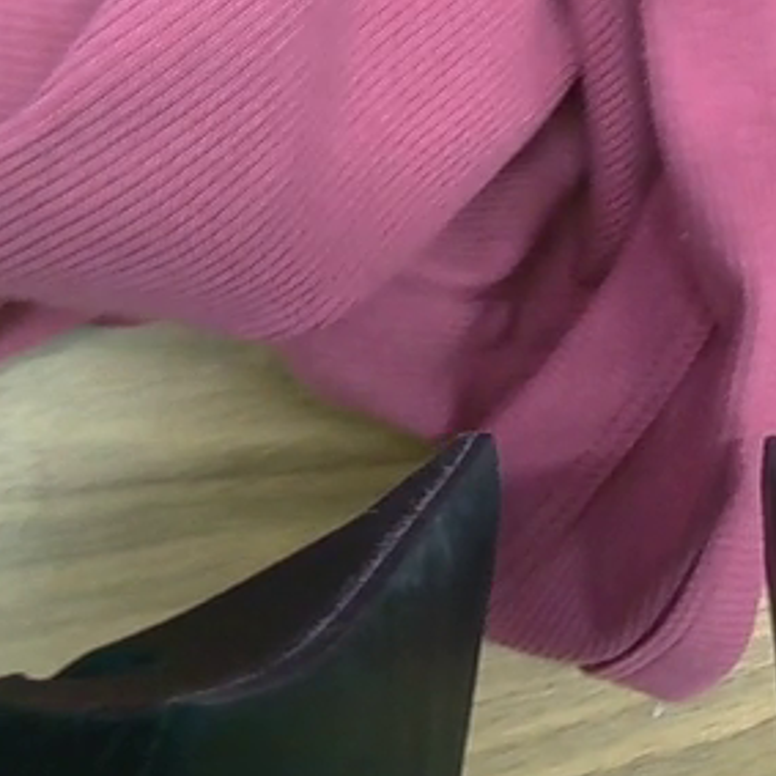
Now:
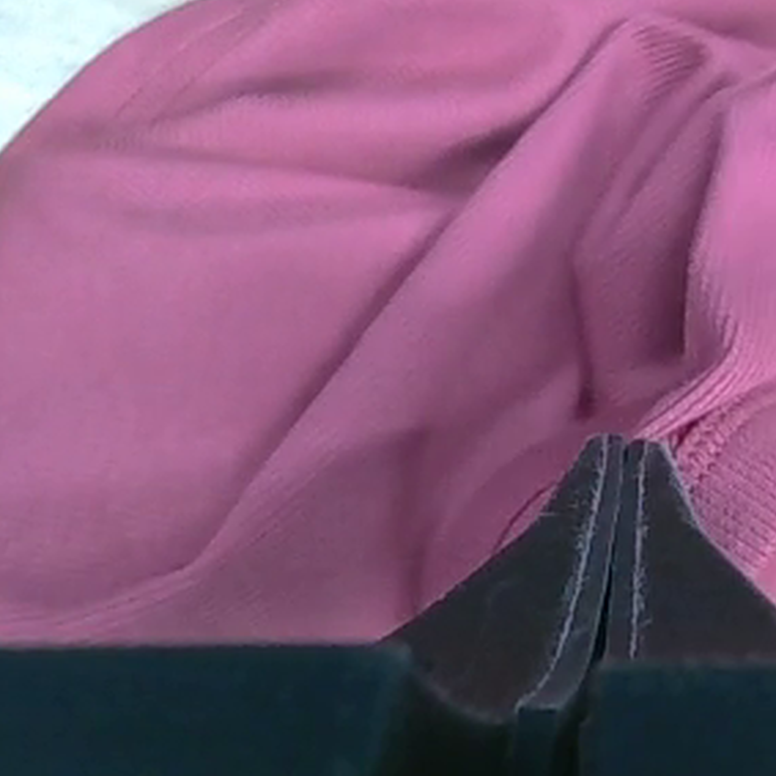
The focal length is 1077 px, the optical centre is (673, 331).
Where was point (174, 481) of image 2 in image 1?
out of view
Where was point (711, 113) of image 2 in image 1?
out of view
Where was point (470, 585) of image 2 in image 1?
on the gripper
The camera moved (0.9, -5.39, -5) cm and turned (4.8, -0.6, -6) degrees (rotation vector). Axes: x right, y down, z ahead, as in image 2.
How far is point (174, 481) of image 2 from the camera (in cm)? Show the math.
In image 1: out of view, so can't triangulate
Estimated depth ≈ 16.6 cm
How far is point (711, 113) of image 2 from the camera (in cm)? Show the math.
In image 1: out of view, so can't triangulate
Estimated depth ≈ 19.9 cm
